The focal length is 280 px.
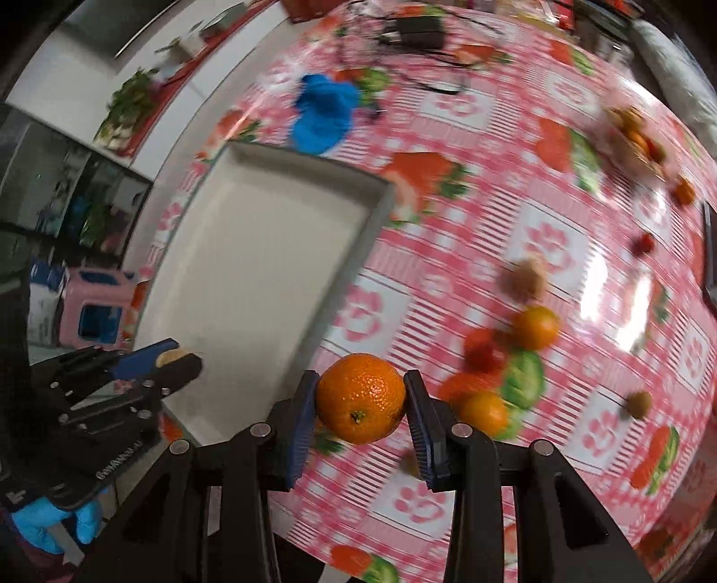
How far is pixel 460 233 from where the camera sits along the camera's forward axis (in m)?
0.208

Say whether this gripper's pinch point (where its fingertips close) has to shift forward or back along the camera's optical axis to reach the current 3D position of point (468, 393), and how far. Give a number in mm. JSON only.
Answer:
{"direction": "forward", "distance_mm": 64}

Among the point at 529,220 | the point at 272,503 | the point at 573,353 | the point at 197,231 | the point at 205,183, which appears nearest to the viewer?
the point at 573,353

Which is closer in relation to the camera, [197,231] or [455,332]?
[455,332]

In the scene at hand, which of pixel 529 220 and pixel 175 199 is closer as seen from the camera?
pixel 529 220

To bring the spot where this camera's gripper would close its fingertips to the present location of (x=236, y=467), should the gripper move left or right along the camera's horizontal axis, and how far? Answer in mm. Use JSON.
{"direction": "left", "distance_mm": 32}

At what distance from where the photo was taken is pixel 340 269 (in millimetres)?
227

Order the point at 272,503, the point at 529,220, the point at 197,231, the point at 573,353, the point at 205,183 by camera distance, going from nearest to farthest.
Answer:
1. the point at 573,353
2. the point at 529,220
3. the point at 272,503
4. the point at 205,183
5. the point at 197,231

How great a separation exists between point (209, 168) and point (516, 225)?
12.30 inches

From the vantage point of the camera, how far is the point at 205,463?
0.061 m

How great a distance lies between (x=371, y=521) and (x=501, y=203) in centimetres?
30.2

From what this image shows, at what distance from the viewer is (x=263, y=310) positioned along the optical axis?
239 mm

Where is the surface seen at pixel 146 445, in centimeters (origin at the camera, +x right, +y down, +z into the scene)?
(-10.6, 6.9, 9.3)

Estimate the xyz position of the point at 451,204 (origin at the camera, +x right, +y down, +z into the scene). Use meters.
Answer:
(0.076, -0.086, 0.212)

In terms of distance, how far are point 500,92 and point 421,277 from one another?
243mm

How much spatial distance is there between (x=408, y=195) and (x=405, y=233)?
36 mm

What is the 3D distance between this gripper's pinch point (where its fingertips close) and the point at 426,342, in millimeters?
90

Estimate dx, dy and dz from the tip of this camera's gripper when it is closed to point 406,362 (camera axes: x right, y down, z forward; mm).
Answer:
(33, 6, 77)

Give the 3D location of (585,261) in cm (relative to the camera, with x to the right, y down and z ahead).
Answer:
(19.3, -3.9, 17.9)

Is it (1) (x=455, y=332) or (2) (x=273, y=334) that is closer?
(1) (x=455, y=332)

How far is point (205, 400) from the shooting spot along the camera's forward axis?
0.245 metres

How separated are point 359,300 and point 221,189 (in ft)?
0.703

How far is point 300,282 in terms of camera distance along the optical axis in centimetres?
23.3

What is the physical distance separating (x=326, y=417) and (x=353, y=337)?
123 millimetres

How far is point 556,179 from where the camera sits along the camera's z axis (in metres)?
0.190

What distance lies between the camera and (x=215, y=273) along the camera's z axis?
258mm

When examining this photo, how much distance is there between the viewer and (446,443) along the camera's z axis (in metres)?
0.069
